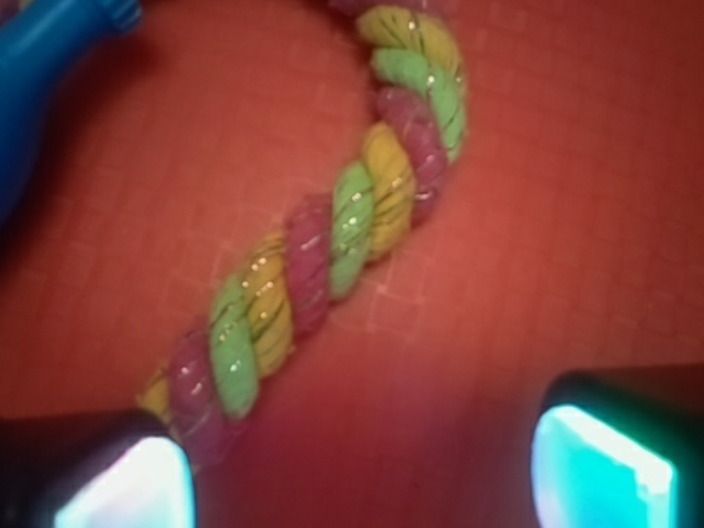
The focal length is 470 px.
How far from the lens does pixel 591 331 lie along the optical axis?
0.334 ft

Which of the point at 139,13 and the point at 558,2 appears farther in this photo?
the point at 558,2

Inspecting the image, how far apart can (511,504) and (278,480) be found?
0.049 metres

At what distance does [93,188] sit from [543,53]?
0.104 metres

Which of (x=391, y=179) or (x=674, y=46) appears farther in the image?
(x=674, y=46)

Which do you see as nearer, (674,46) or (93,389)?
(93,389)

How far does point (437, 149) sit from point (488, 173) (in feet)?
0.060

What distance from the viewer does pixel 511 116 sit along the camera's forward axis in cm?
10.6

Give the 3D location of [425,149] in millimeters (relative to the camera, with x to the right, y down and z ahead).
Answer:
(14, -22, 91)

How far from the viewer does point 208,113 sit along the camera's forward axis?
0.329 ft

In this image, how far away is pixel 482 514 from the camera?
0.095m

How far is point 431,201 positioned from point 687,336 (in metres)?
0.069

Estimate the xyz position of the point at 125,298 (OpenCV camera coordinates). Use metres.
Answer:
(-0.045, 0.007, 0.094)

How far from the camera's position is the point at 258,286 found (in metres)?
0.087

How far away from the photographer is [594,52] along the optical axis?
0.360 feet

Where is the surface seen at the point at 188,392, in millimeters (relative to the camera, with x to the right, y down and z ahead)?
(-29, 23, 84)

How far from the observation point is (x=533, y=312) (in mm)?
101

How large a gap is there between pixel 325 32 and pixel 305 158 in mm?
29

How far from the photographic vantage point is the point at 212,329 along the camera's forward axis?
0.087m

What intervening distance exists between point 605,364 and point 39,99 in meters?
0.126

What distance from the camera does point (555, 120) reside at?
4.20 inches
